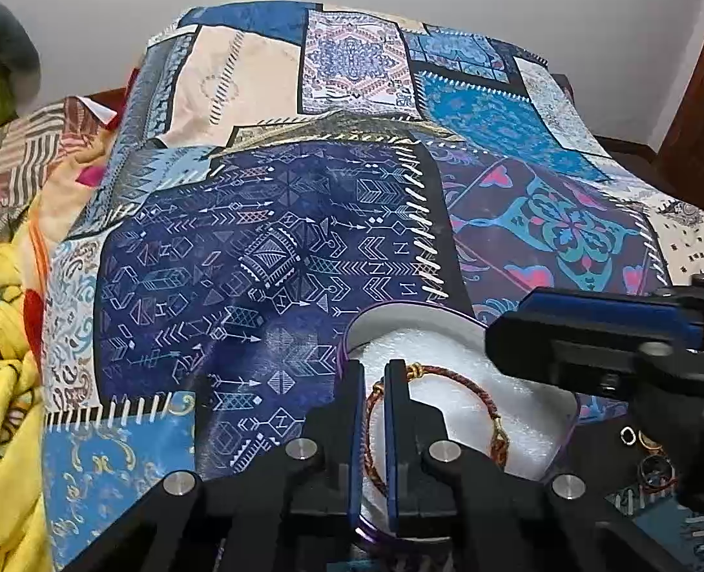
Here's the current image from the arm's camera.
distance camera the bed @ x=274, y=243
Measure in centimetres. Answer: Around 20.2 centimetres.
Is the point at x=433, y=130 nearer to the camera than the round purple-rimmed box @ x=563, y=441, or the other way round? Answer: The round purple-rimmed box @ x=563, y=441.
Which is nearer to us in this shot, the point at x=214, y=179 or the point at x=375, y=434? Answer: The point at x=375, y=434.
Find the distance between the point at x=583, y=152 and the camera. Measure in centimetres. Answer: Around 53.3 centimetres.
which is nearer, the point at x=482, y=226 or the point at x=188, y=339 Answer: The point at x=188, y=339.
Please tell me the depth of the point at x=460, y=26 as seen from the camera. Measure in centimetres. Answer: Around 121.6 centimetres.
